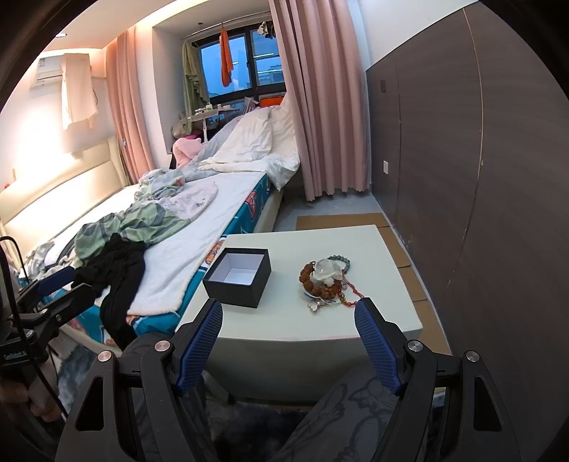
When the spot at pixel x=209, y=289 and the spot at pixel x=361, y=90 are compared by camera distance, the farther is the spot at pixel x=361, y=90.
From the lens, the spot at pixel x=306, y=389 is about 435 mm away.
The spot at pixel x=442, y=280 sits 744 mm from the camera.
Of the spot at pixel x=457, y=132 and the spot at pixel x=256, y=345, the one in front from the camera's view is the spot at pixel x=256, y=345.
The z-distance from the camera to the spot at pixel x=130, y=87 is 1413 mm.
